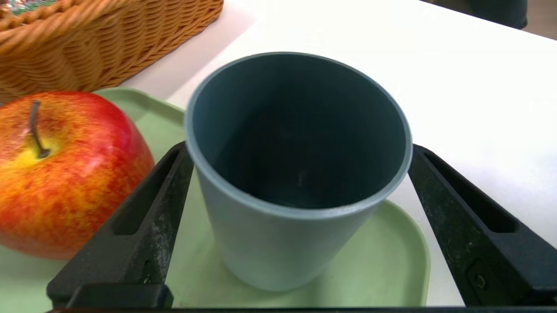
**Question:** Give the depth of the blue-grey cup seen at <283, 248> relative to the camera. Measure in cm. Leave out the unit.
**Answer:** 8.7

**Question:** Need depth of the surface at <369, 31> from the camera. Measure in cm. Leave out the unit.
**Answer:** 34.9

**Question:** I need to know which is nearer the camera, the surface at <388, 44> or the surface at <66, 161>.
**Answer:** surface at <66, 161>

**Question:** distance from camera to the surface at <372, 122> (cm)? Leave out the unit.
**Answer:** 10.4

